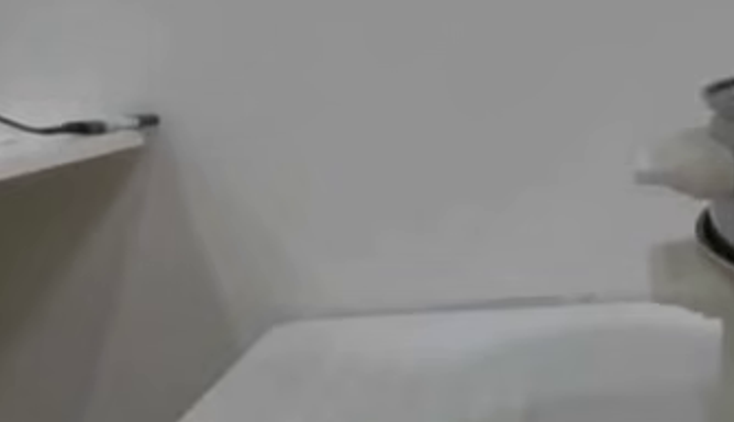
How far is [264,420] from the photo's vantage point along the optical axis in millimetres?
559

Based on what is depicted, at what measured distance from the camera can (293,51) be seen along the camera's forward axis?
0.720 metres

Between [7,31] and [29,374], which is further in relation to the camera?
[29,374]

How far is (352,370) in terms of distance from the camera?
2.040 ft

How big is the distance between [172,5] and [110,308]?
327mm

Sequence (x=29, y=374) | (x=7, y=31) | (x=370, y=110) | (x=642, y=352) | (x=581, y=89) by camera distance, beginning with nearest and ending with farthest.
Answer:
(x=642, y=352) < (x=581, y=89) < (x=370, y=110) < (x=7, y=31) < (x=29, y=374)

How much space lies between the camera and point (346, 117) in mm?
720

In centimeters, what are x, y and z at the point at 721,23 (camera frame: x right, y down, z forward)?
(30.9, -16.5, 60.6)

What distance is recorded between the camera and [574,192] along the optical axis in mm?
673

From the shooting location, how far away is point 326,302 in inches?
30.15

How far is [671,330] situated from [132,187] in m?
0.554

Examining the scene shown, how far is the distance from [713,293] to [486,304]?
0.401 meters

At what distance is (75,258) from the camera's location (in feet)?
2.727

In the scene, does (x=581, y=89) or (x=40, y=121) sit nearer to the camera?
(x=581, y=89)

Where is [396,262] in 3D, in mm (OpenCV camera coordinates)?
(32, 53, 737)

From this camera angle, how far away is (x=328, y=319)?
2.482 ft

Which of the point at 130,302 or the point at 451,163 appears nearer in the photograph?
the point at 451,163

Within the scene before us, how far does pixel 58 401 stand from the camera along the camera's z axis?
2.886ft

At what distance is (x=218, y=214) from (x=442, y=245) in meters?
0.233

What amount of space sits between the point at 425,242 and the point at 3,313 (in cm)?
48.9

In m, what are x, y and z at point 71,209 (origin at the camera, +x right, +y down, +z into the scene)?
(-0.303, 0.002, 0.820)

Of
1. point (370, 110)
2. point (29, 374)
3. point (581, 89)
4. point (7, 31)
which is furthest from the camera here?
point (29, 374)

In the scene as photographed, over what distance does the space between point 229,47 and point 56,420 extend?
19.13 inches
